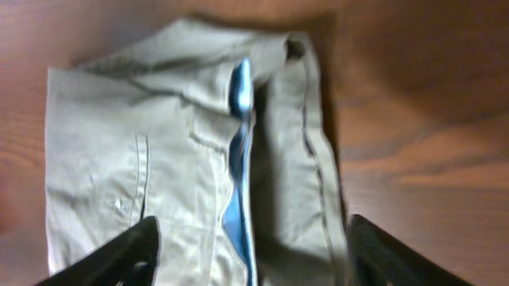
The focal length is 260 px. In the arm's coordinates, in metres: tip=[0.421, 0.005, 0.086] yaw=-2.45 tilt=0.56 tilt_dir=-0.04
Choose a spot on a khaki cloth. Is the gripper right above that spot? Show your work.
Khaki cloth: pixel (141, 126)
Going straight down, the gripper lands at: (310, 183)
Gap right in the picture: about -0.142 m
Gap up in the picture: about 0.038 m
Picture right, in the arm's axes = (cos(yaw), sin(yaw)) = (cos(-2.45), sin(-2.45)) = (-0.770, -0.638)
Picture up, in the arm's axes = (-sin(yaw), cos(yaw)) = (0.638, -0.770)
Move = gap right * picture right + gap up * picture up = -0.142 * (-0.770, -0.638) + 0.038 * (0.638, -0.770) = (0.134, 0.061) m
Target = tip + move = (0.421, 0.005) + (0.134, 0.061) = (0.555, 0.066) m
Distance to move = sqrt(0.134^2 + 0.061^2) = 0.147 m
Lined up (within 0.02 m)? 0.147 >= 0.02, so no
